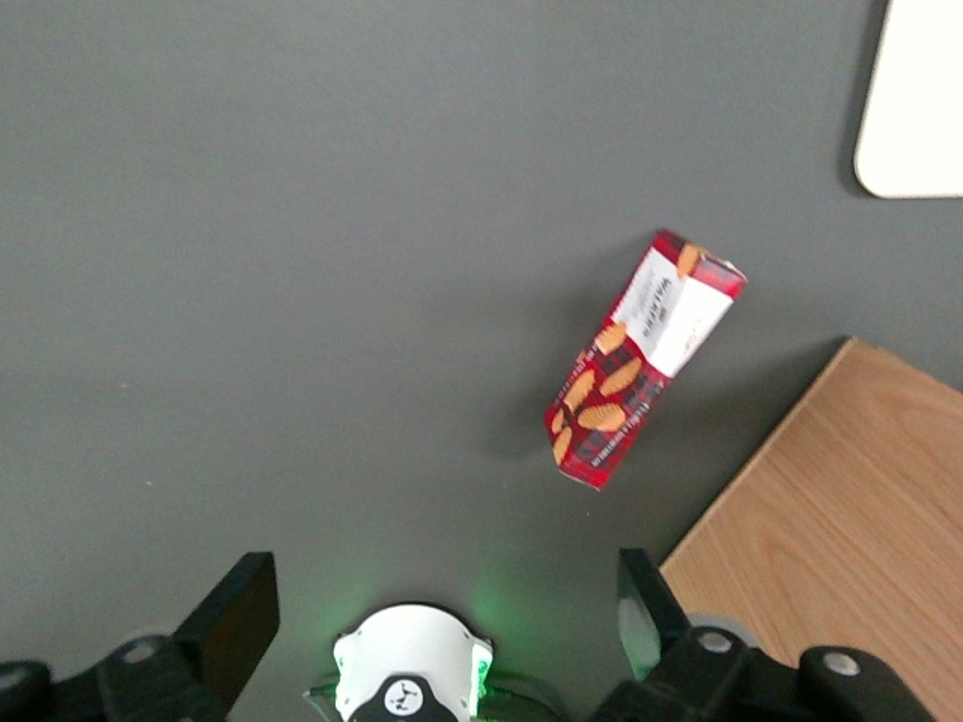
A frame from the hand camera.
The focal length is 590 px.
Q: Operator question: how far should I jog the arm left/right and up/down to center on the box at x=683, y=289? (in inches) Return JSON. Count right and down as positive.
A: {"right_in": 6.4, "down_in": -2.6}
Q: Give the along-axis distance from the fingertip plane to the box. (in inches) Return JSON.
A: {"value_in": 11.3}
